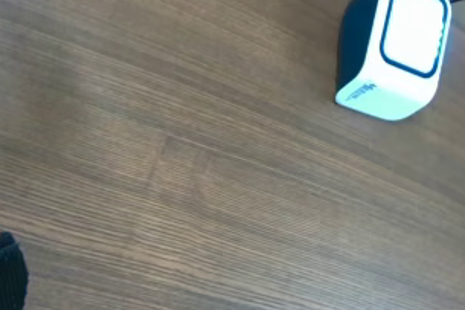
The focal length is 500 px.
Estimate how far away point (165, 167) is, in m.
0.377
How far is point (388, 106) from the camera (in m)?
0.479
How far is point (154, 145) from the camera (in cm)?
37.8
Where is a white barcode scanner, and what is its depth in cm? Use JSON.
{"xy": [398, 14], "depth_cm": 45.5}
